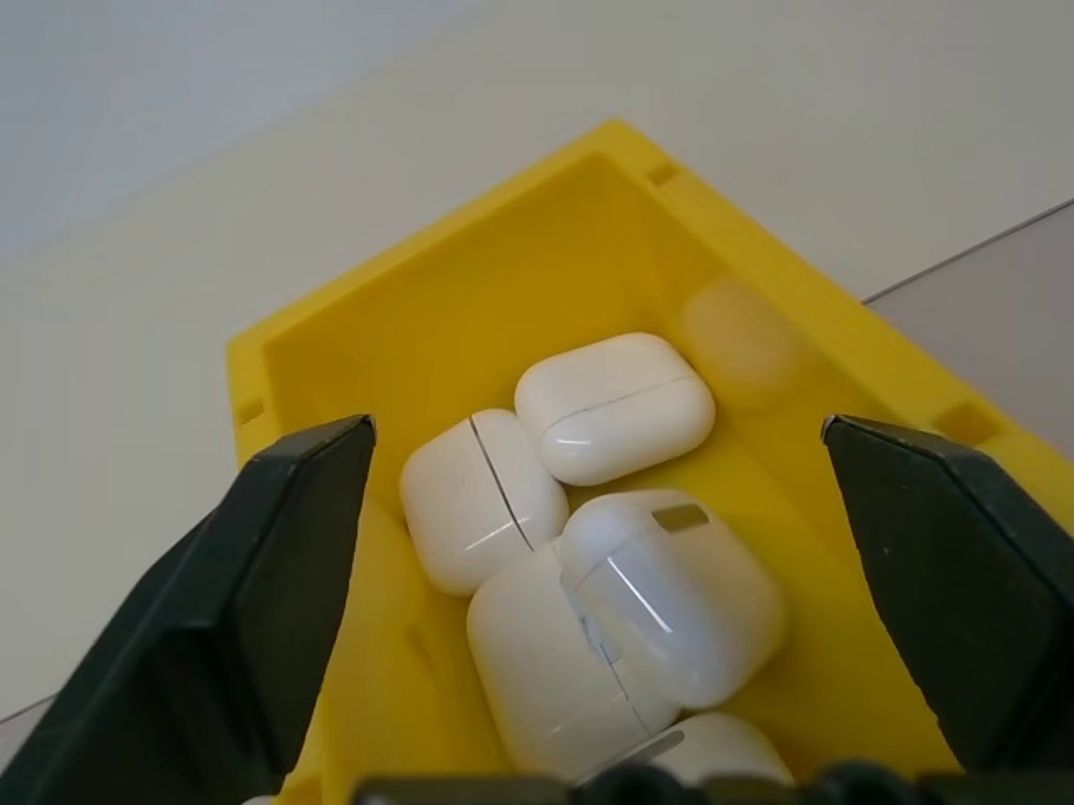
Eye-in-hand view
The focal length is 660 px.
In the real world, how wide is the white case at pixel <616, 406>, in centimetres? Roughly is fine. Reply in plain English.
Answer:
5 centimeters
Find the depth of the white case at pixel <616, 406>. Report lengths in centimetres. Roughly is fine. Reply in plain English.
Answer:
Somewhere near 17 centimeters.
